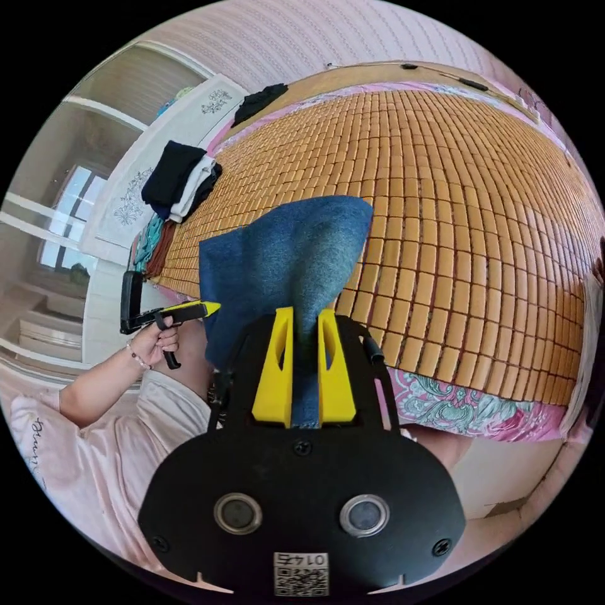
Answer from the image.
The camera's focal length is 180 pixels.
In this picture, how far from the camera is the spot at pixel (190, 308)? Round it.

25 centimeters

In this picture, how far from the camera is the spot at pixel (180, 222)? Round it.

65 centimeters

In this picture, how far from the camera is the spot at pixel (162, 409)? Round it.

26 centimeters

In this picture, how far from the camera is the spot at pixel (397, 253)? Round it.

21 centimeters

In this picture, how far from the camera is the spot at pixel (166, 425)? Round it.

24 centimeters

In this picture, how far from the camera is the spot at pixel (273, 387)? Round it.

7 centimeters

